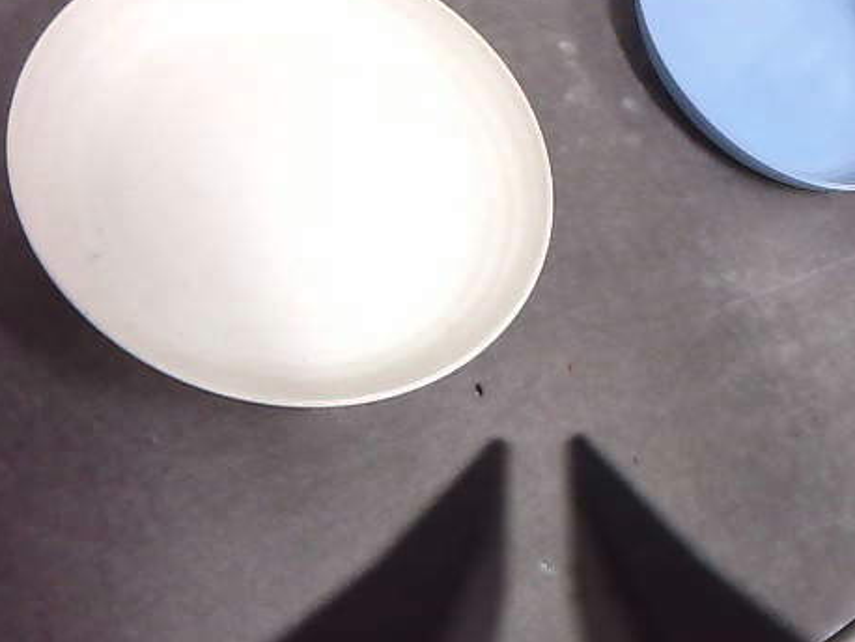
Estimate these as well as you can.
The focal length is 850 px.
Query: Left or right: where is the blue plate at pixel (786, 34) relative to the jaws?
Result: Right
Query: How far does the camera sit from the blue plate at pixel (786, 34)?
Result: ~19.7 inches
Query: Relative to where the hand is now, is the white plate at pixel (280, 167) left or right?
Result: Left
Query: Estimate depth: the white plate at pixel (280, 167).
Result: ~13.6 inches
